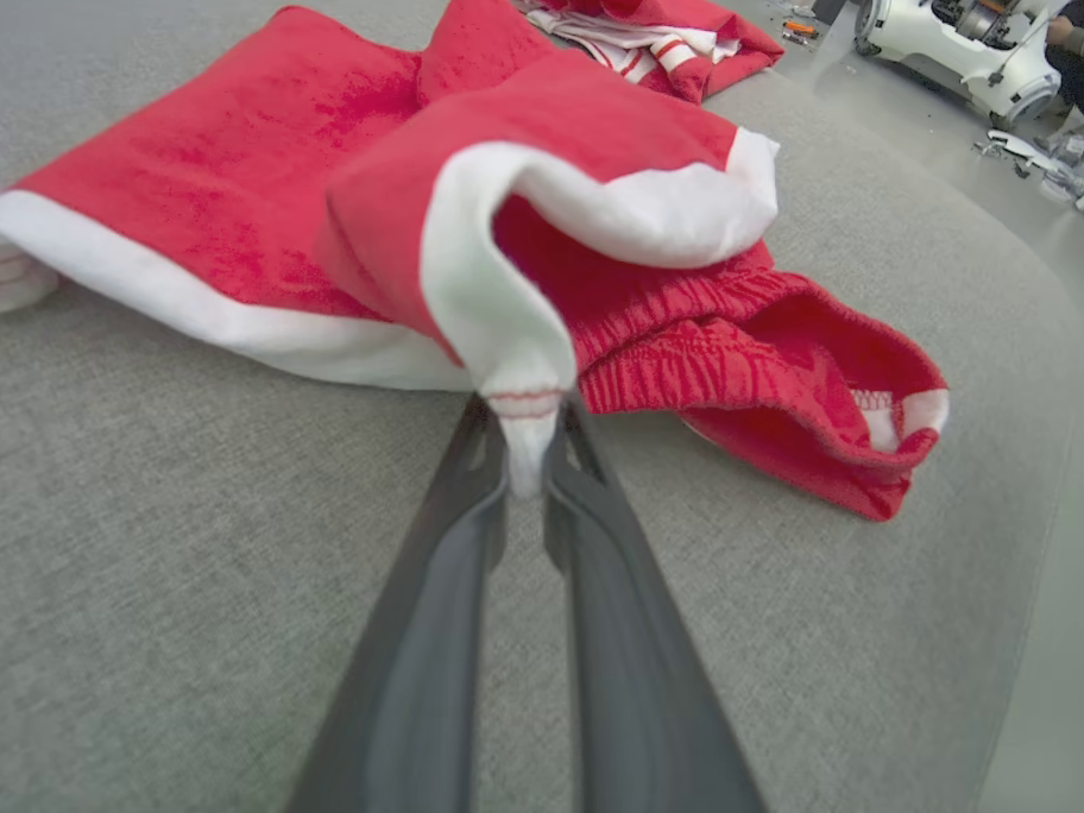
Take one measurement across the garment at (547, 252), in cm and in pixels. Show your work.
True span: about 25.2 cm
Opposite edges: (131, 116), (944, 383)
Span in the image = sqrt((944 - 131)^2 + (383 - 116)^2) = 856 px
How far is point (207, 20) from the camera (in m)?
0.26
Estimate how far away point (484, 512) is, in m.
0.07
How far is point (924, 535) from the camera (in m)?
0.19
